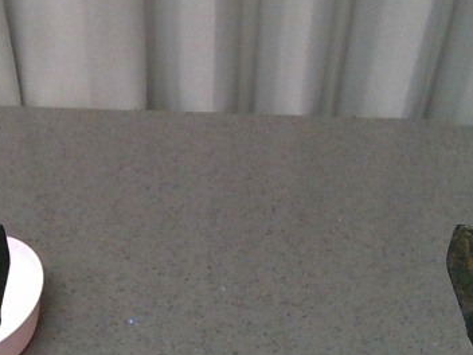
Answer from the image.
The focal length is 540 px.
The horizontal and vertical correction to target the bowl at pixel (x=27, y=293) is 13 cm left and 27 cm down.
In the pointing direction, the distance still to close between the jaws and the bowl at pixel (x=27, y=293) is 22 cm.
